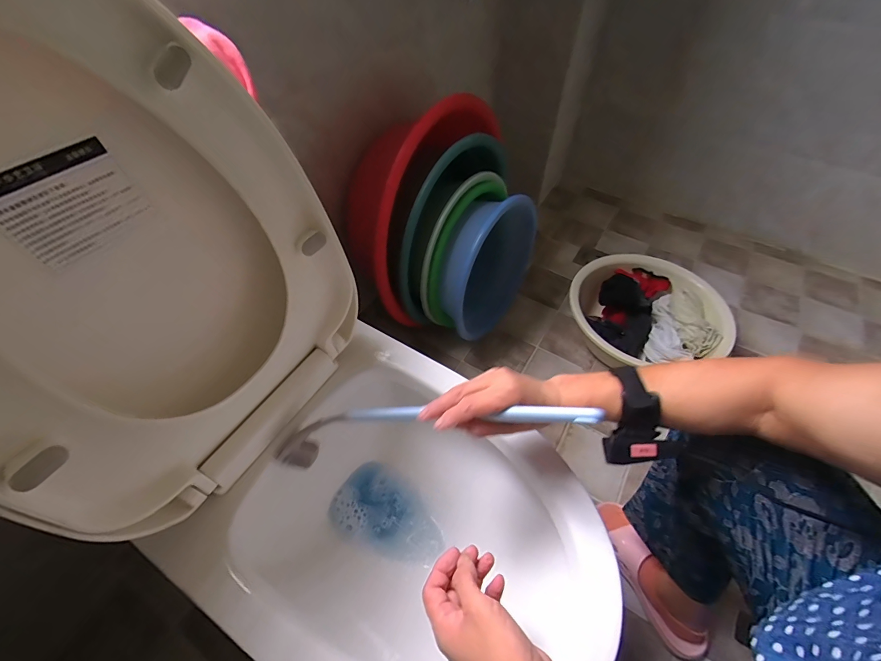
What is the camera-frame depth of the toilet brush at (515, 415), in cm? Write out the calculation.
Edge pixels: (277, 458), (600, 409)
Physical span across the line of sight ≈ 36.0 cm
Span in pixels = √((600 - 277)² + (458 - 409)²) = 327 px
Focal length ≈ 390 px
Distance from the camera = focal length × physical span / span in pixels = 390 × 36.0 / 327 = 42.9 cm
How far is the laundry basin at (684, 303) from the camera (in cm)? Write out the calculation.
Edge pixels: (570, 311), (731, 311)
Physical span across the line of sight ≈ 42.4 cm
Span in pixels = 731 - 570 = 161 px
Distance from the camera = focal length × physical span / span in pixels = 390 × 42.4 / 161 = 102.7 cm
